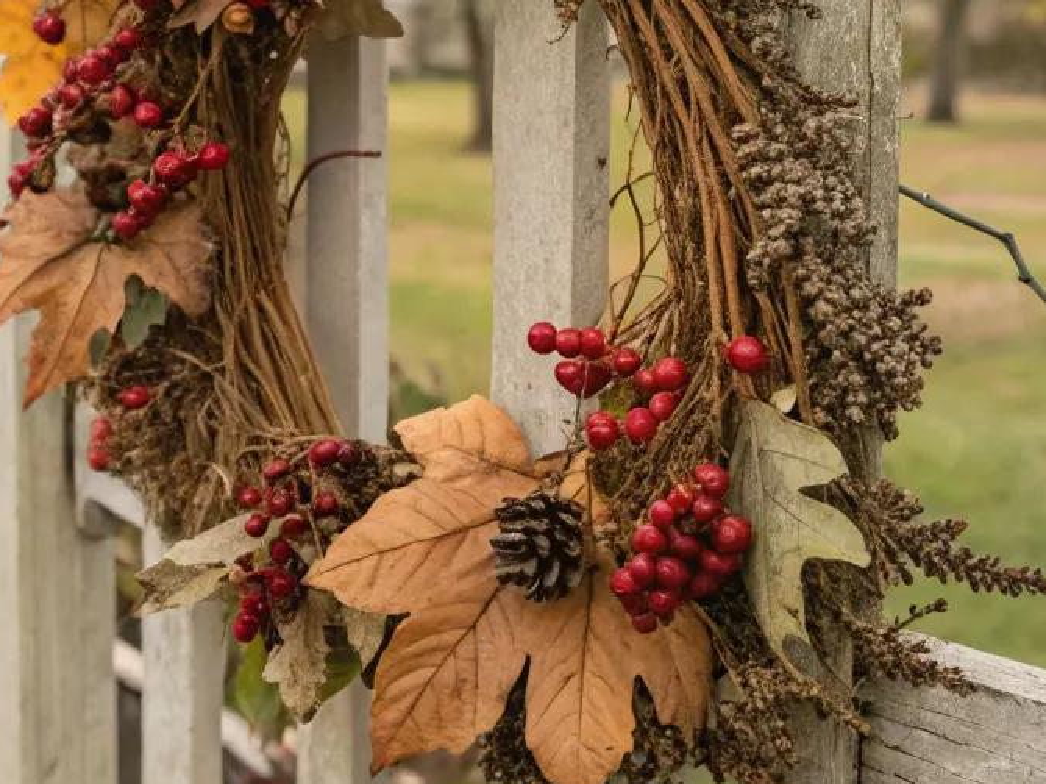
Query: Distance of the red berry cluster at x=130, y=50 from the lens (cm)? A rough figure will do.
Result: 113 centimeters
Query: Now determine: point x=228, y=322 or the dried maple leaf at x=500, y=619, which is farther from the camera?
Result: point x=228, y=322
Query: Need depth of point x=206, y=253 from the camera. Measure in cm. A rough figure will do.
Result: 115 centimeters
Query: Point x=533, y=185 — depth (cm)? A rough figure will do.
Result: 108 centimeters
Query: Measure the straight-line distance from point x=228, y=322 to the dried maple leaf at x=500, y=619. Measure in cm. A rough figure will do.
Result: 25 centimeters
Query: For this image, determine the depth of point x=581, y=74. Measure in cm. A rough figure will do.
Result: 106 centimeters
